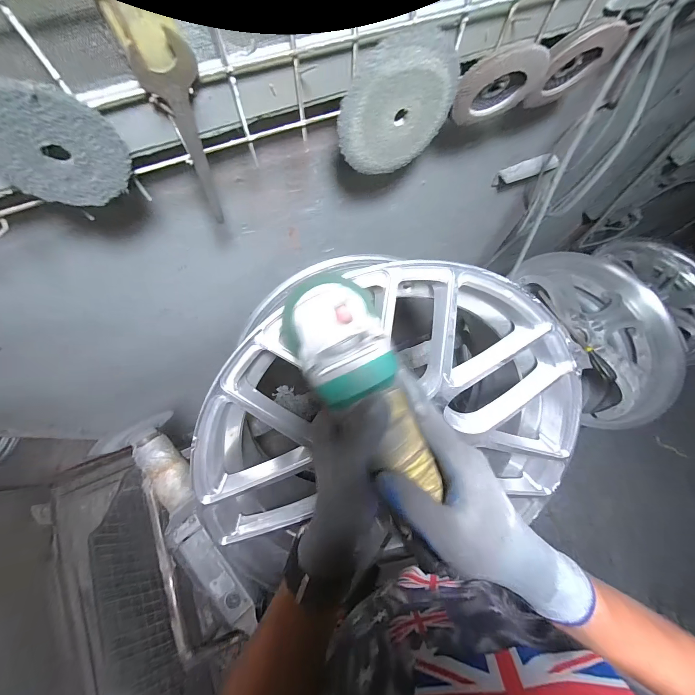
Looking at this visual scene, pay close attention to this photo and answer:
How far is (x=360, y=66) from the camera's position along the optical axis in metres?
0.26

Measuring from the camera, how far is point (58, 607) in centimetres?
103.9

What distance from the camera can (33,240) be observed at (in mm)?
321

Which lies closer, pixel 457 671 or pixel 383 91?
pixel 457 671

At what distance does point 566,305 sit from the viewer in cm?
80.4

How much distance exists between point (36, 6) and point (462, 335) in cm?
65.5

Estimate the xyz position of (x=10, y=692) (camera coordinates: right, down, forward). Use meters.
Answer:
(-1.064, 1.091, 0.946)

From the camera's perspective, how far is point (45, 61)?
18.8cm

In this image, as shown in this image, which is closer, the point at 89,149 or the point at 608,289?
the point at 89,149

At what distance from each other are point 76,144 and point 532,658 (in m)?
0.48

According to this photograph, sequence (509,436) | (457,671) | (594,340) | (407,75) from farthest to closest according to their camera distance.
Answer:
(594,340) > (509,436) > (407,75) > (457,671)

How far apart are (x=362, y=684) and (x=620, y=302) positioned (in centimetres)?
101.3

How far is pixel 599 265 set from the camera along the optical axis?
0.83m

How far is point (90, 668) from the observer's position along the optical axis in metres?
0.98

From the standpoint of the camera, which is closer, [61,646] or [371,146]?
[371,146]

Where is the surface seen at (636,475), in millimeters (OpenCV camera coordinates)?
(1147, 508, 1188)

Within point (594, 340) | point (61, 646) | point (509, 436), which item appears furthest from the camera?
point (61, 646)

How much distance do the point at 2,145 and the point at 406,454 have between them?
0.35 metres

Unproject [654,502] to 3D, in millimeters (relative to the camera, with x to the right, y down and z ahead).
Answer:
(1173, 591, 1144)

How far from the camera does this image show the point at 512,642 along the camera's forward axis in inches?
8.69

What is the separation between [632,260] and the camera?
41.37 inches

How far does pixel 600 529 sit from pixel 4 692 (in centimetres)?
206.1

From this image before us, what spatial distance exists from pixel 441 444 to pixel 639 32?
511mm
